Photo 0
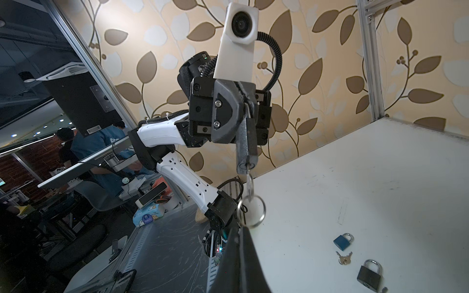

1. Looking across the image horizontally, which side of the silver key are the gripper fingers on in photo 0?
left
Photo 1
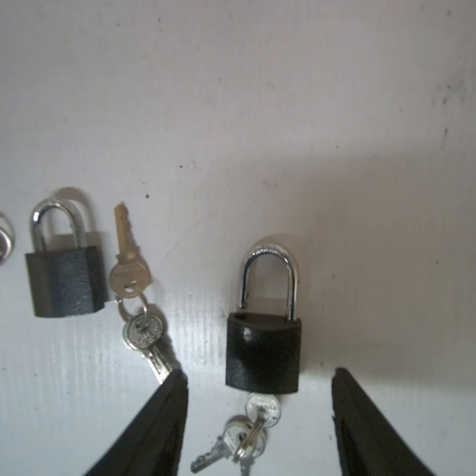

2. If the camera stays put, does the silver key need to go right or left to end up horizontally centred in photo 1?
right
